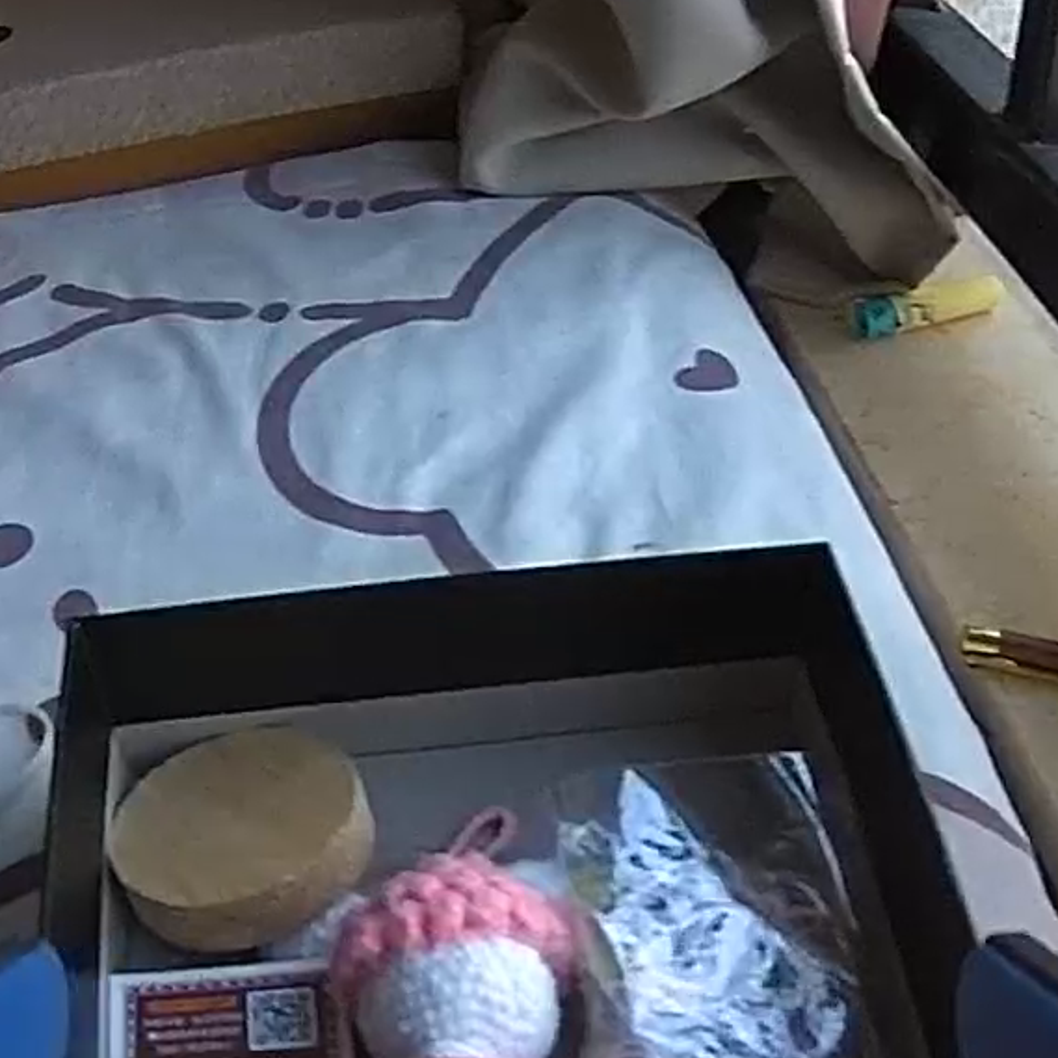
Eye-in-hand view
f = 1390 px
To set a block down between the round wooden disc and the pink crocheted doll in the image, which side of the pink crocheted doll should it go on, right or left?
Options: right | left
left
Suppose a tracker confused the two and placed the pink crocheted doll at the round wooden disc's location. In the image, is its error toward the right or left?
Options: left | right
left
